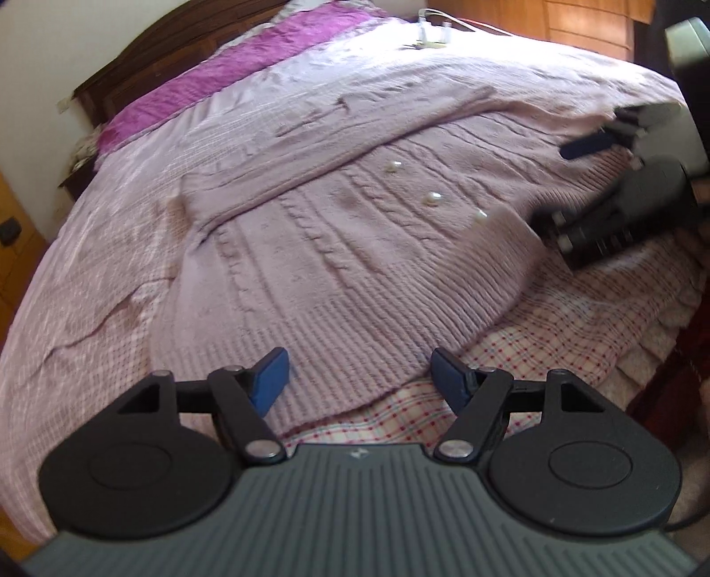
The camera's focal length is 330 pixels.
I'm wondering how far the surface at (611, 240) is from the purple pillows at (249, 62). (in inches)
66 in
Measure the straight-line distance from the pink checked cover at (555, 320) to the surface at (447, 327). (in inches)
3 in
Compared with the purple pillows at (249, 62), is the pink checked cover at (555, 320) closer to the camera? Answer yes or no.
yes
For this image, determine the depth of the surface at (317, 38). (in inches)
55 in
the depth at the surface at (611, 240), in inches?
5 in
What's the depth of the surface at (606, 242) in this frame, in inches?
6 in
I'm trying to figure out how much farther back the surface at (248, 86) is than the surface at (447, 327). Any idea, in inches?
35 in
How far is the surface at (362, 14) from where the picture was taken, in inches?
59 in
